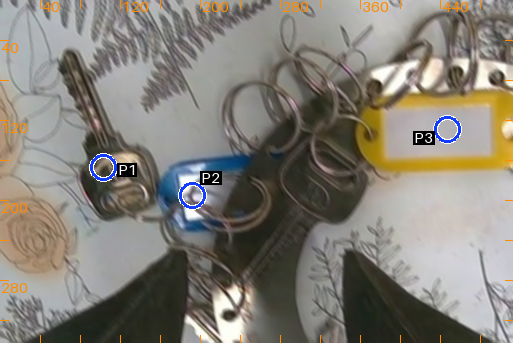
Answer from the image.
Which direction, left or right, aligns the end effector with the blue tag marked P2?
left

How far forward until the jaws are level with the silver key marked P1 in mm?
approximately 34 mm

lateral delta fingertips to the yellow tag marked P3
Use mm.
right: 51 mm

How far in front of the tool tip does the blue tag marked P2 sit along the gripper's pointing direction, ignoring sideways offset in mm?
approximately 28 mm

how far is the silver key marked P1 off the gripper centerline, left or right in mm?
left: 50 mm

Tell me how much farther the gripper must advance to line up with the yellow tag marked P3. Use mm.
approximately 30 mm

